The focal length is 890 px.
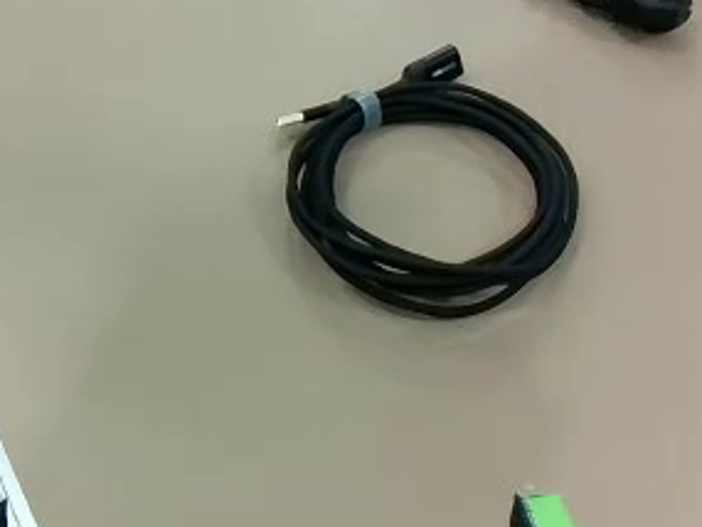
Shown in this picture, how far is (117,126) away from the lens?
1.471 ft

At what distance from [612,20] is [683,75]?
55mm

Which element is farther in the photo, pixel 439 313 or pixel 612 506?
pixel 439 313

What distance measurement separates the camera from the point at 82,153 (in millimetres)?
438

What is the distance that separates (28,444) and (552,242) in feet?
0.808

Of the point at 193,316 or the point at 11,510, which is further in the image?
the point at 11,510

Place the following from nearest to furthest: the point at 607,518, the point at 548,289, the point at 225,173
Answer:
1. the point at 607,518
2. the point at 548,289
3. the point at 225,173

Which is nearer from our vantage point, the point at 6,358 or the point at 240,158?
the point at 6,358

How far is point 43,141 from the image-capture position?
0.442m

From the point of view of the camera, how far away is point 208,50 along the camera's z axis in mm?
481

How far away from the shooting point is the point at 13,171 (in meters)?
0.431

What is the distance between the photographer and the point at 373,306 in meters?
0.395

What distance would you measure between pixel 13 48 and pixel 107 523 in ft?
0.947

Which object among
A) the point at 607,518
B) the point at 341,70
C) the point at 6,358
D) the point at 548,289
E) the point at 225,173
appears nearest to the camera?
the point at 607,518

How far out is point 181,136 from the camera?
0.445m

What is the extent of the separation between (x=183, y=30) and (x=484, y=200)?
19.8 cm

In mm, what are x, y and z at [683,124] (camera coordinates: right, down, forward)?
(184, -75, 463)

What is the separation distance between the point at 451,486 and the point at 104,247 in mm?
193

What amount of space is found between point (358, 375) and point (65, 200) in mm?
169

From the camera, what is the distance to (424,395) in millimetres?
373

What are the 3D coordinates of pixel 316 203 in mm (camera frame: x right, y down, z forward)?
(-15, -27, 404)

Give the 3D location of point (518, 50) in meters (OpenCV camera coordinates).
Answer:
(0.096, -0.119, 0.488)

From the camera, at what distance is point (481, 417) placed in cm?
36.8
